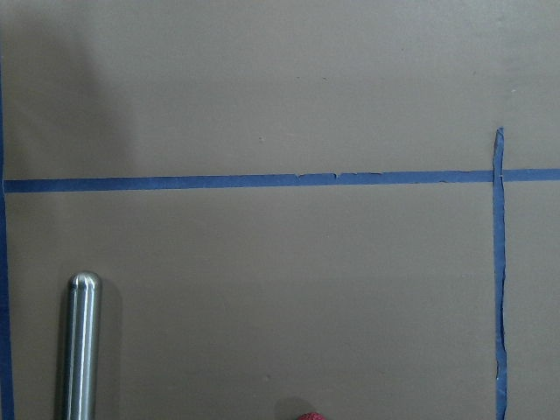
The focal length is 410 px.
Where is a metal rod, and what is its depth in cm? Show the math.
Location: (84, 286)
Edge pixels: (66, 345), (97, 346)
Apparent size = sqrt((97 - 66)^2 + (346 - 345)^2) = 31 px
Actual size: about 2.2 cm
Depth = focal length * actual size / apparent size = 410 * 2.2 / 31 = 29.1 cm
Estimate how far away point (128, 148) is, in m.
0.321
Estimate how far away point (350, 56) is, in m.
0.330
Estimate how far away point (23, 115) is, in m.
0.317
